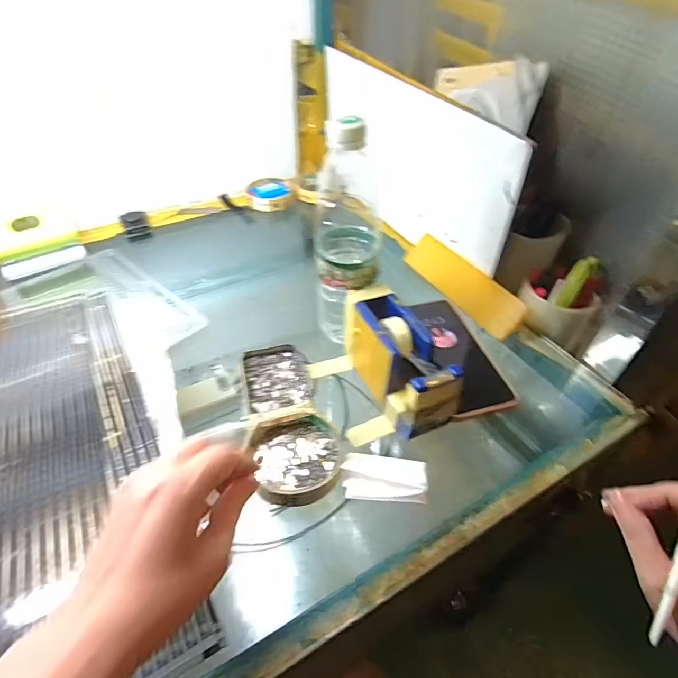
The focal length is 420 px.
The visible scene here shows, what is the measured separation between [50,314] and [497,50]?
688 millimetres

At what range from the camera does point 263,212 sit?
714mm

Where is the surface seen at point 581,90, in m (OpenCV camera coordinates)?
(0.277, -0.284, 0.479)

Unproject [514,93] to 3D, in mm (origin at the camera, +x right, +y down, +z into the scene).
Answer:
(207, -289, 494)

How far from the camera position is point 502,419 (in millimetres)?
600

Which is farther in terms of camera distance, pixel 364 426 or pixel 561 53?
pixel 561 53

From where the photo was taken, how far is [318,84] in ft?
2.294

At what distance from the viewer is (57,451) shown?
0.371 m

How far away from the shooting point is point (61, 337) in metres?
0.477

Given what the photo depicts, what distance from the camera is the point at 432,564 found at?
316 millimetres

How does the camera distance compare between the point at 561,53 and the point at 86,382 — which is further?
the point at 561,53

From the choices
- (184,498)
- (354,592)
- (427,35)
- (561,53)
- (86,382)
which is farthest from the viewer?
(427,35)

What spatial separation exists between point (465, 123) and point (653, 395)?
38.7 centimetres

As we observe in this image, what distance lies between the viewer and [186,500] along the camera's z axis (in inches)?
8.40

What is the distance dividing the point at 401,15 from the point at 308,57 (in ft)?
0.713

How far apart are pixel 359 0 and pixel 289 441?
0.842m

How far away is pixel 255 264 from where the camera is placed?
736 mm

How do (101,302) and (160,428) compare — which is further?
(101,302)

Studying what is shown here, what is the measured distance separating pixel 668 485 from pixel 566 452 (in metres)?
0.084

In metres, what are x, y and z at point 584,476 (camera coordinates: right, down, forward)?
(0.229, 0.129, 0.392)

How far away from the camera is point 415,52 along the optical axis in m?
0.744

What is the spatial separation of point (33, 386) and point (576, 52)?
2.267 feet

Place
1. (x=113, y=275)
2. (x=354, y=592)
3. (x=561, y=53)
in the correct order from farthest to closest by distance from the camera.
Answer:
(x=113, y=275) > (x=561, y=53) > (x=354, y=592)
